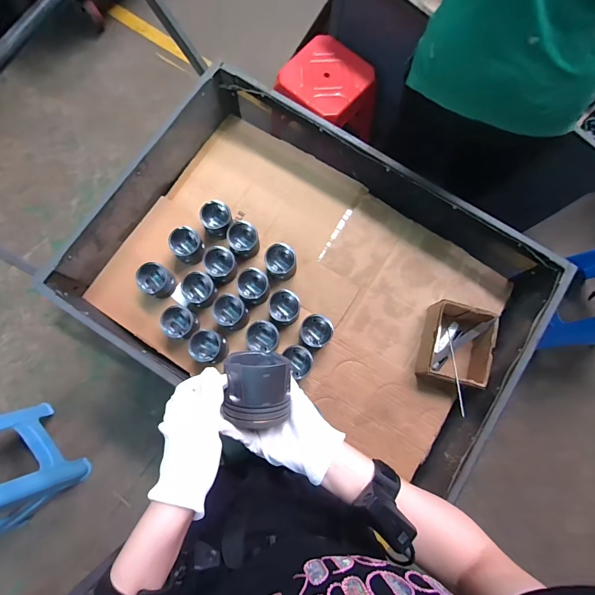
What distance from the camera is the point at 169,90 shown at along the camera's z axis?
5.830 feet

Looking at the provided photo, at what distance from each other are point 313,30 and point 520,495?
6.433ft

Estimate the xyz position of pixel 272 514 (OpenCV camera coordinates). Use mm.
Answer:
(-34, 293, 426)

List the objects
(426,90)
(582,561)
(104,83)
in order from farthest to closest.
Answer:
(104,83) → (582,561) → (426,90)

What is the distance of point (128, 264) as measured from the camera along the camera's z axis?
0.973 metres

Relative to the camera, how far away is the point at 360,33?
118.9cm

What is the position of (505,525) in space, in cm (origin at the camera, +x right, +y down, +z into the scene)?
(82.4, 90.6, 126.5)

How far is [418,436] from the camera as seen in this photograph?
0.853 meters

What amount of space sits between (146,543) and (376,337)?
75.3 centimetres

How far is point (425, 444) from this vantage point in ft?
2.779

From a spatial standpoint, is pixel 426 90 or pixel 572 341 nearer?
pixel 426 90

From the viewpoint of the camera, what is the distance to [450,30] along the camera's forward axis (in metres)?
0.698

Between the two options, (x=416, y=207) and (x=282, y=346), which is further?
(x=416, y=207)

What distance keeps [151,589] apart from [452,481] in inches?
25.87

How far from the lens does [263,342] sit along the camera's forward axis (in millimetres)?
875

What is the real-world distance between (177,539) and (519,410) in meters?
1.708

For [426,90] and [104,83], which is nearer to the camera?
[426,90]

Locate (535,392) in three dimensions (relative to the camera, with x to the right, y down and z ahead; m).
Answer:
(1.078, 0.436, 1.491)

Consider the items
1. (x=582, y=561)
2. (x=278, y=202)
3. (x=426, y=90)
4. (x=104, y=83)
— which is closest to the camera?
(x=426, y=90)

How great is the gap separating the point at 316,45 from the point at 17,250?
61.58 inches

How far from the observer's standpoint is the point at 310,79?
1219 millimetres

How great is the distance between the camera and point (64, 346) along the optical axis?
1.438m

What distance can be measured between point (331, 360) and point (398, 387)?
0.642 feet
